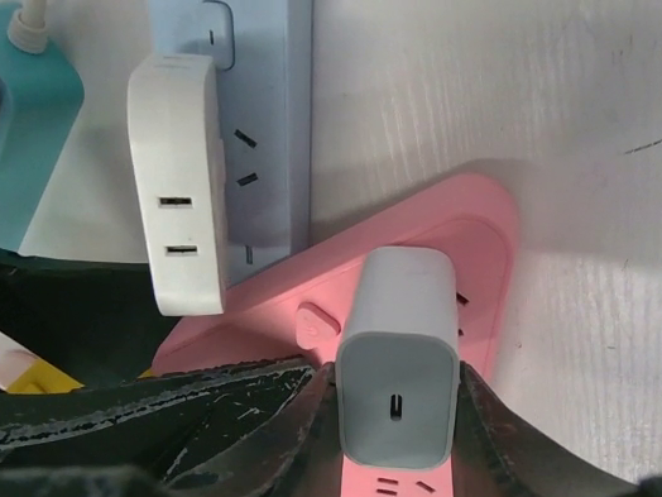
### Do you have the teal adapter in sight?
yes

